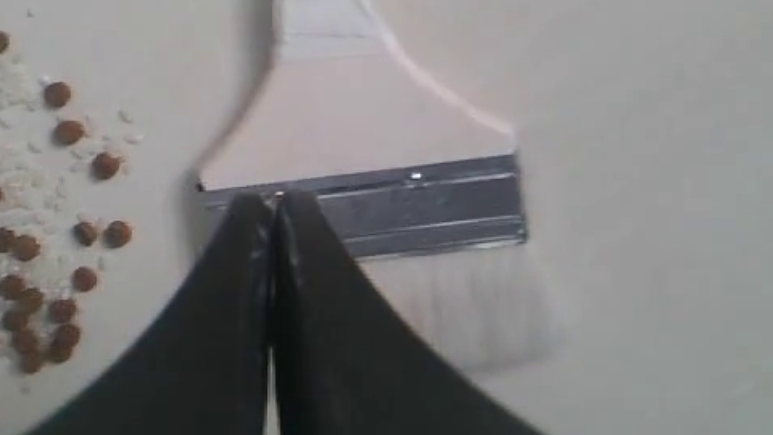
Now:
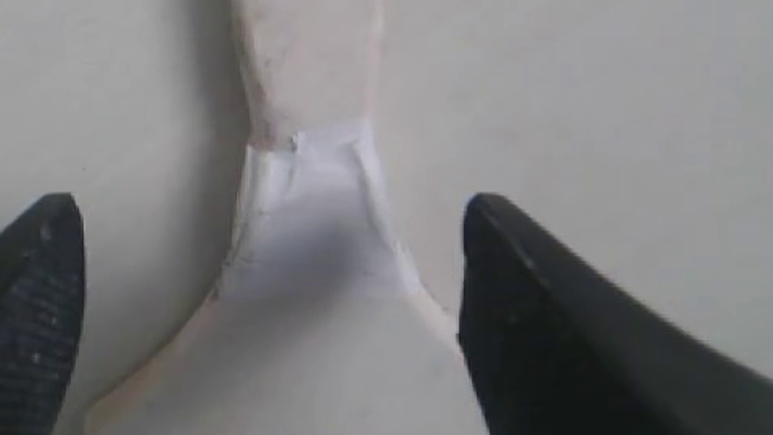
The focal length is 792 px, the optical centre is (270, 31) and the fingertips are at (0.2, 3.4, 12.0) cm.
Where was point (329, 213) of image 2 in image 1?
out of view
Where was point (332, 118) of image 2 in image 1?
out of view
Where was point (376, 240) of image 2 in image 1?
[361, 12]
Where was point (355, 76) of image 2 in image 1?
out of view
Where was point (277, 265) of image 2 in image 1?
[302, 34]
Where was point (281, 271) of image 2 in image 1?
[305, 39]
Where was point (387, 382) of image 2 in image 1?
[385, 115]
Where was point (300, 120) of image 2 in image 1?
out of view
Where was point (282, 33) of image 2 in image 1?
out of view
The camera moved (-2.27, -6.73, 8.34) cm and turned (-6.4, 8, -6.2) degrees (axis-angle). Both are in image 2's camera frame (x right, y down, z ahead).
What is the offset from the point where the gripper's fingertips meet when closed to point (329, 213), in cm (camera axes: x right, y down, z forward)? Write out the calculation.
In image 1: out of view, so can't triangulate
Estimated depth ~ 14.0 cm
Right of the camera = (x - centre x) * depth / focal length = (329 - 270) * 14.0 / 792 = 1.0 cm
Down from the camera = (y - centre y) * depth / focal length = (213 - 31) * 14.0 / 792 = 3.2 cm
From the fingertips = (right, down, depth) - fingertips = (1.0, 3.2, 14.0) - (0.2, 3.4, 12.0) = (0.8, -0.2, 2.0) cm
Would the fingertips close on that exact spot? no
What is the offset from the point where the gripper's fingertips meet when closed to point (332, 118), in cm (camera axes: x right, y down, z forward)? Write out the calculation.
In image 1: out of view, so can't triangulate
Estimated depth ~ 13.5 cm
Right of the camera = (x - centre x) * depth / focal length = (332 - 270) * 13.5 / 792 = 1.1 cm
Down from the camera = (y - centre y) * depth / focal length = (118 - 31) * 13.5 / 792 = 1.5 cm
From the fingertips = (right, down, depth) - fingertips = (1.1, 1.5, 13.5) - (0.2, 3.4, 12.0) = (0.9, -1.9, 1.5) cm
Would the fingertips close on that exact spot? no
